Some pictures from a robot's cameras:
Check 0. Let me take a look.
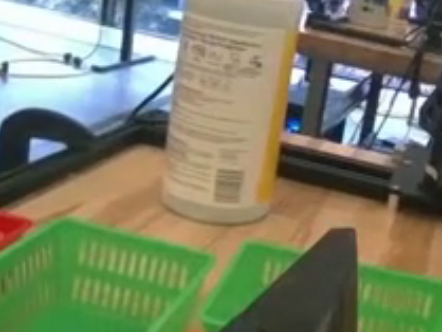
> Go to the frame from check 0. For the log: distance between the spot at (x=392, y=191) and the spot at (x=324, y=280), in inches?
26.6 inches
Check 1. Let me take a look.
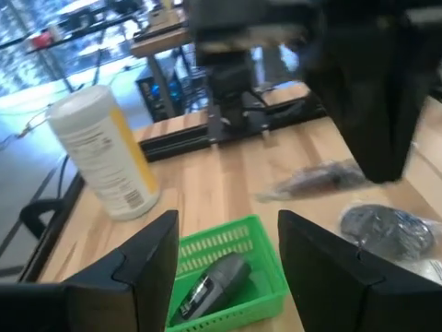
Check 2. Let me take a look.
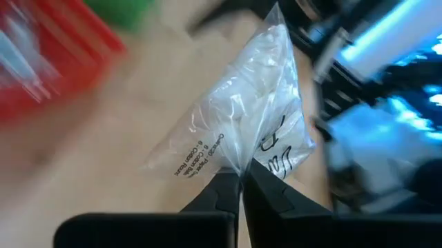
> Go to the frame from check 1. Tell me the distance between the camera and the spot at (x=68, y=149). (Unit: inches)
17.1 inches
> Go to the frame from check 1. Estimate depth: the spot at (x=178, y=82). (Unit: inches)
102.3 inches
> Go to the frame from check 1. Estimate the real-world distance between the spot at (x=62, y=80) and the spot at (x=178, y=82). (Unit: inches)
105.3 inches
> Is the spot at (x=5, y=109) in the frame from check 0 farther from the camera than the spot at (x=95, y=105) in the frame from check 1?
yes
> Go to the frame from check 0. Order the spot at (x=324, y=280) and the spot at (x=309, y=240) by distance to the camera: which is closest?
the spot at (x=324, y=280)
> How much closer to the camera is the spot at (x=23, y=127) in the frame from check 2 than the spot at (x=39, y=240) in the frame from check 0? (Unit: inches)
11.6 inches
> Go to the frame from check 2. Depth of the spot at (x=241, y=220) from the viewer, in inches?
9.2 inches
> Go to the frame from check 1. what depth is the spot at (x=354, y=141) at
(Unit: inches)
6.1 inches
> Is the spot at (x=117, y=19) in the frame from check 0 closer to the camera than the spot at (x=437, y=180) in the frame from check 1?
no
